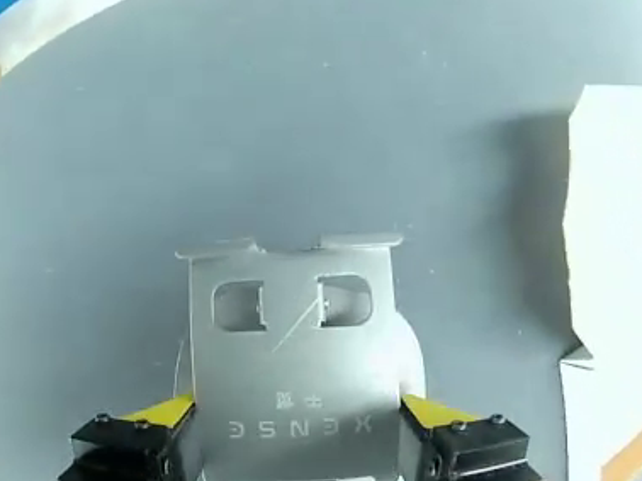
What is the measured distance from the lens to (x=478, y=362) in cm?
21.8

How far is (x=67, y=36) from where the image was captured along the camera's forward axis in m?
0.230

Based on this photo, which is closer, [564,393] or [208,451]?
[208,451]

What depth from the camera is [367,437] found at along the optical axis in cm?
9.6

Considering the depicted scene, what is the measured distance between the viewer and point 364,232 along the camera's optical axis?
0.223 meters

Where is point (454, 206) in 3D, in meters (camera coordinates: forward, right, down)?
(0.230, 0.090, -0.024)

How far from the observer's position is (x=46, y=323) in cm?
19.9

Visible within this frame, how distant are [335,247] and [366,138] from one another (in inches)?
5.70

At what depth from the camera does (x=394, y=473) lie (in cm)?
9.5

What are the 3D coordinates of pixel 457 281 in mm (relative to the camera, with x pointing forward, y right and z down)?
(223, 91, 26)

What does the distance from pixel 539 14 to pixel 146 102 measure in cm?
38.8

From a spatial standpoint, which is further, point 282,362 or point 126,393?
point 126,393

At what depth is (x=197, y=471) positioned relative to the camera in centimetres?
8.7

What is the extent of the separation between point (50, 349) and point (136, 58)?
0.233 m

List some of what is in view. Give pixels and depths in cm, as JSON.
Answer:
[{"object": "stand", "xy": [292, 379], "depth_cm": 9.8}]

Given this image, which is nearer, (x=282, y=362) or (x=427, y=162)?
(x=282, y=362)

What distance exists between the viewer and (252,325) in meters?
0.106

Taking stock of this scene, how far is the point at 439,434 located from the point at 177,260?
186mm
